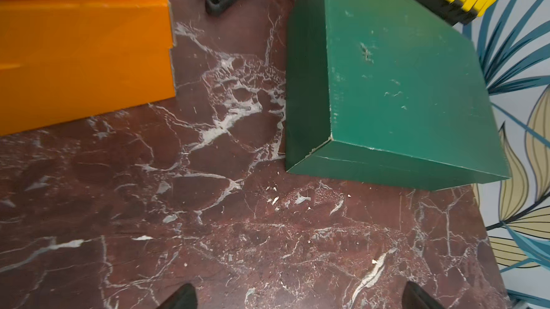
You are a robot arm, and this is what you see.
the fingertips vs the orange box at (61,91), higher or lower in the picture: lower
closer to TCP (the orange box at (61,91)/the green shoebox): the green shoebox
